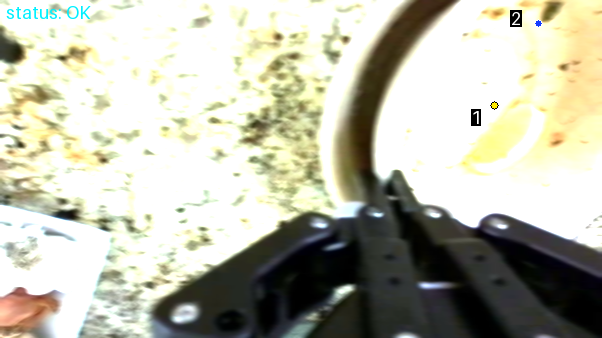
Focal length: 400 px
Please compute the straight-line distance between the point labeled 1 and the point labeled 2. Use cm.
5.5 centimetres
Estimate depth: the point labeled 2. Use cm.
23.2 centimetres
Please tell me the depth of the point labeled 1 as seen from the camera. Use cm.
26.5 centimetres
